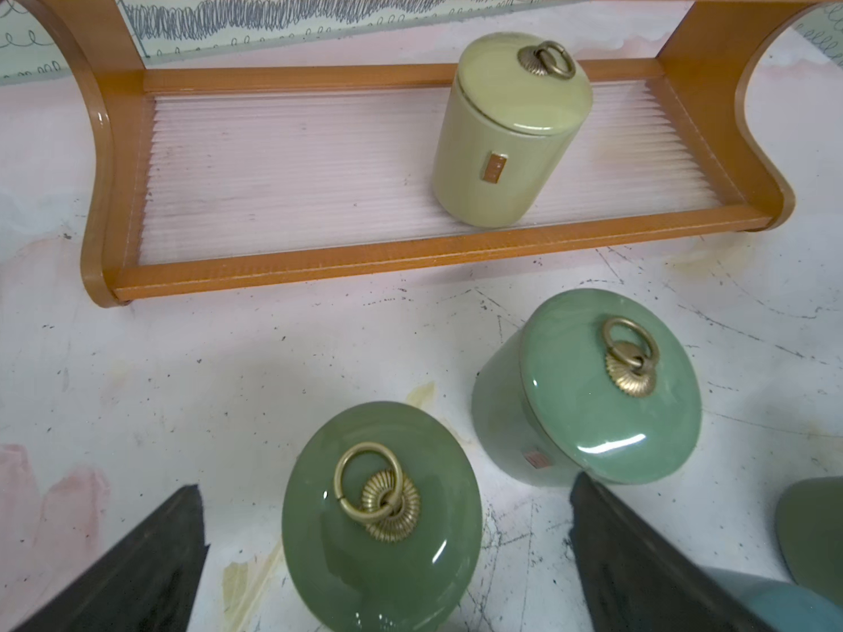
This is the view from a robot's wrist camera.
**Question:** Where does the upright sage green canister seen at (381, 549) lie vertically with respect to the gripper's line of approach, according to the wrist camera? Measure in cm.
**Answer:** down 4.3 centimetres

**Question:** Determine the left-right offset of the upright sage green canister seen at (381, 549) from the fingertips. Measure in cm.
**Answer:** left 0.3 centimetres

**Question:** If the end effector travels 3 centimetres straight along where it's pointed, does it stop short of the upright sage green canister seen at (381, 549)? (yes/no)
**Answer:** no

